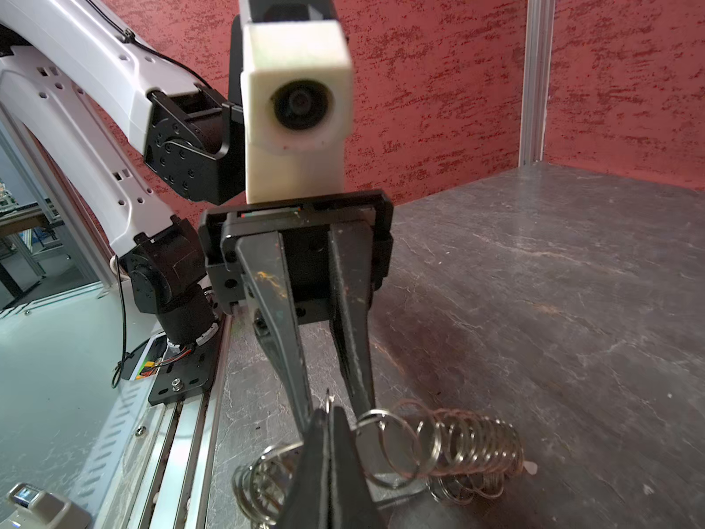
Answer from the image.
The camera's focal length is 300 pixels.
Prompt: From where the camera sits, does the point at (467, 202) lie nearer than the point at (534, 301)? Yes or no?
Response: no

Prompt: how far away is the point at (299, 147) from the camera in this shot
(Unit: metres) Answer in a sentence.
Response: The point at (299, 147) has a depth from the camera of 0.102 m.

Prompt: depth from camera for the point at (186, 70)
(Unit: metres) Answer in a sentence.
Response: The point at (186, 70) sits 0.245 m from the camera.

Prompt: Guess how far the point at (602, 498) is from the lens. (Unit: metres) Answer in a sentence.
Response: The point at (602, 498) has a depth from the camera of 0.200 m.

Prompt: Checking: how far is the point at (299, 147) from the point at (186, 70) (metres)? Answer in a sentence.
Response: distance from the point at (299, 147) to the point at (186, 70) is roughly 0.228 m

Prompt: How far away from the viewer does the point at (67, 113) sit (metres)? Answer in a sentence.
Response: The point at (67, 113) is at a depth of 0.262 m.

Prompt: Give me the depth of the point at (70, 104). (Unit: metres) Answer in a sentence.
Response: Looking through the camera, the point at (70, 104) is about 0.265 m away.

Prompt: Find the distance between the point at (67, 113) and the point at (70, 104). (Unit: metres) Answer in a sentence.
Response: The vector from the point at (67, 113) to the point at (70, 104) has a length of 0.010 m.

